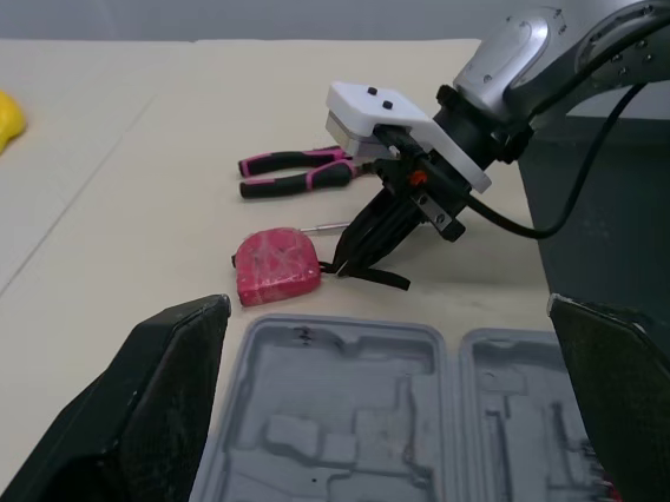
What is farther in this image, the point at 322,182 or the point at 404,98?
the point at 322,182

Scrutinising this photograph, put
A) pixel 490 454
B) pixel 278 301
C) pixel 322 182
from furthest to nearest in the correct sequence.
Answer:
pixel 322 182
pixel 278 301
pixel 490 454

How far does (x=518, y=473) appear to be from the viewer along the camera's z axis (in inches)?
8.44

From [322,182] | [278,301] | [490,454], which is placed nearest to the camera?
[490,454]

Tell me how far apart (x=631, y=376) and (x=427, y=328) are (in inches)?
7.99

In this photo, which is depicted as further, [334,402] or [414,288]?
[414,288]

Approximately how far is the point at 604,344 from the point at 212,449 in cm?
20.0

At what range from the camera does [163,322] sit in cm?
7.6

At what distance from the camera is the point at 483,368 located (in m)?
0.261

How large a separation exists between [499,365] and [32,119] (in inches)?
21.17

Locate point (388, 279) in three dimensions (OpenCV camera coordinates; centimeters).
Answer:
(3.7, 2.0, 32.2)

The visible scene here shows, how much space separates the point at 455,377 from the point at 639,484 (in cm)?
18.6

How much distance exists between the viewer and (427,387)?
0.253 meters

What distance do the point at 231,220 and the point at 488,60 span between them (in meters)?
0.223

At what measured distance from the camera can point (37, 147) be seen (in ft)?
1.561

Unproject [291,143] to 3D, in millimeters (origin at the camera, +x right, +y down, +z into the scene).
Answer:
(-42, -104, 454)

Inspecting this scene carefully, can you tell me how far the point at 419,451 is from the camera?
22.8cm

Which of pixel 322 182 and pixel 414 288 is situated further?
pixel 322 182

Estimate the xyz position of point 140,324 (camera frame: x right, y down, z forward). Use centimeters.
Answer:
(-3.2, 1.2, 7.6)

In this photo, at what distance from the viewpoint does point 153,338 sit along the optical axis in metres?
0.072

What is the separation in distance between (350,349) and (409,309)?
5.5cm

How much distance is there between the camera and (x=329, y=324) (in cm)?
28.2

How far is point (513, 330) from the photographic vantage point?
268 millimetres
